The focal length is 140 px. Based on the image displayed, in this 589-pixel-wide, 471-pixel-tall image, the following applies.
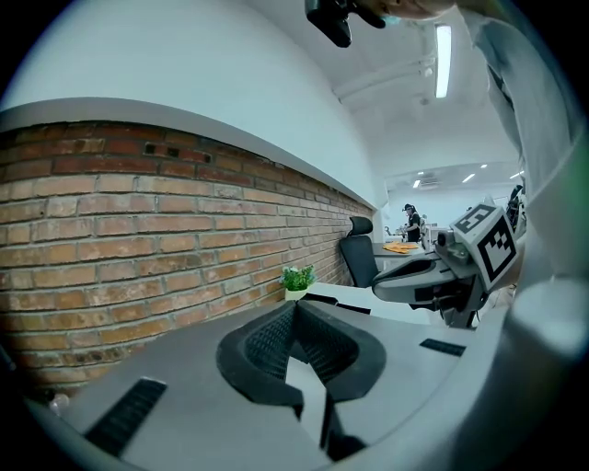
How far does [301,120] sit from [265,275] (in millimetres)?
834

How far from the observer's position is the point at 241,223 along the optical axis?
0.526m

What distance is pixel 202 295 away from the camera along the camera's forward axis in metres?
0.390

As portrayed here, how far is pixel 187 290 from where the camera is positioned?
35.7 centimetres

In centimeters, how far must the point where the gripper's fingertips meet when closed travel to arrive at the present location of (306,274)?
57.6

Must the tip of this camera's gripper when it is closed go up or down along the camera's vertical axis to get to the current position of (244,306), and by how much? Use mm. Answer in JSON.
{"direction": "down", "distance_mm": 238}

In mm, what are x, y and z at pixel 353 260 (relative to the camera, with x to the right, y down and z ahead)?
(529, 234, 1173)

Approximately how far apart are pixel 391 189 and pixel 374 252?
395.0 cm

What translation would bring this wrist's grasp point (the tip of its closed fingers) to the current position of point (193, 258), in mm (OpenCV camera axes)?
(-329, 24, 274)

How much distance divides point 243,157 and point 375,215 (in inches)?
120.21

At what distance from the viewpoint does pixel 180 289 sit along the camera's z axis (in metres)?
0.342

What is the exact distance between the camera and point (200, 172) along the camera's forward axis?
15.93 inches

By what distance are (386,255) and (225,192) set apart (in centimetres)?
169.8

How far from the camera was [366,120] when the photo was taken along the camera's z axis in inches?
80.48

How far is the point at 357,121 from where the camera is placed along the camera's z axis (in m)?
2.102

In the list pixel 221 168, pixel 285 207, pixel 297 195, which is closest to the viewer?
pixel 221 168

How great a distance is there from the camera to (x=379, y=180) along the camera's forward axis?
2.596m

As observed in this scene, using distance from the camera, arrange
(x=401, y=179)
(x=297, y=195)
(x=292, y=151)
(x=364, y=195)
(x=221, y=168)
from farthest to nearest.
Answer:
(x=401, y=179), (x=364, y=195), (x=297, y=195), (x=292, y=151), (x=221, y=168)

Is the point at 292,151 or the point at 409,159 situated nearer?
the point at 292,151

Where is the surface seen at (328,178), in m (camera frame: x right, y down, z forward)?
(0.231, -0.385, 0.905)

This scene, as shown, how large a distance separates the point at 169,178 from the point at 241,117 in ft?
1.005

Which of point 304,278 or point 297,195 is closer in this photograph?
point 304,278

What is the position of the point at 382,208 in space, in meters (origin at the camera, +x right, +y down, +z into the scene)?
(1.962, -0.588, 2.777)

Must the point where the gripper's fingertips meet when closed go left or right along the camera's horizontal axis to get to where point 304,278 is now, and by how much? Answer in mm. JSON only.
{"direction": "right", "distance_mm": 39}

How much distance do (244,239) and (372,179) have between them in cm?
276.3

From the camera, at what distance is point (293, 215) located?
76.9cm

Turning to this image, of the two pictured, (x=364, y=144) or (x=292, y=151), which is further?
(x=364, y=144)
